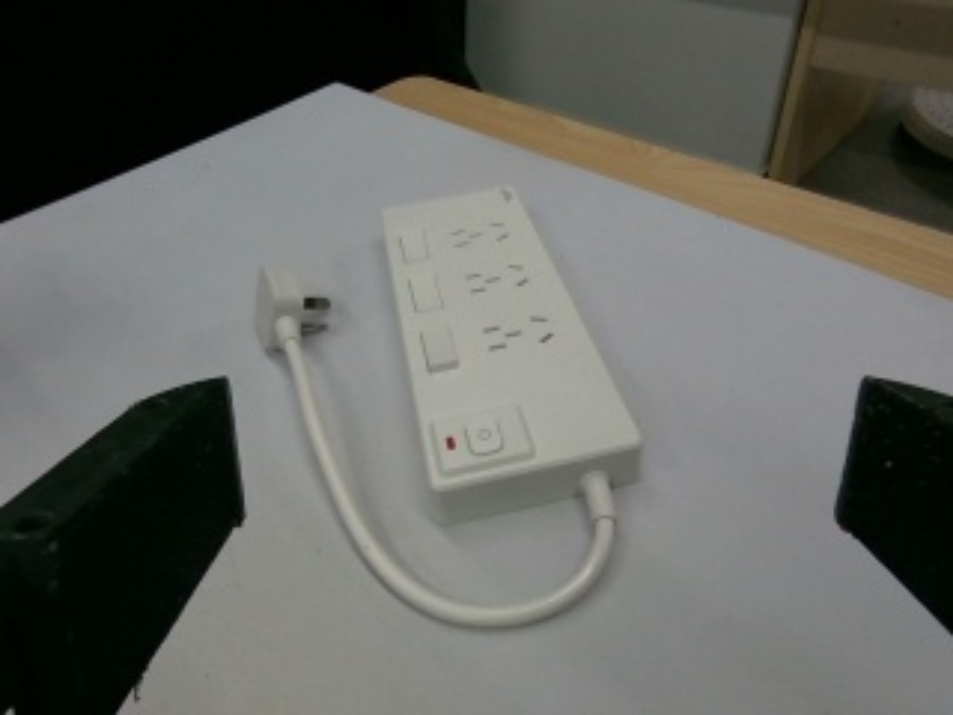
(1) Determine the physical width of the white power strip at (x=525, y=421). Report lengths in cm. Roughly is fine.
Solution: 8
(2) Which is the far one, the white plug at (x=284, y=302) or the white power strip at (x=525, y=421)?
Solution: white plug
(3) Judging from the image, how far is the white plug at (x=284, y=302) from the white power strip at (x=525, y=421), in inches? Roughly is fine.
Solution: 6
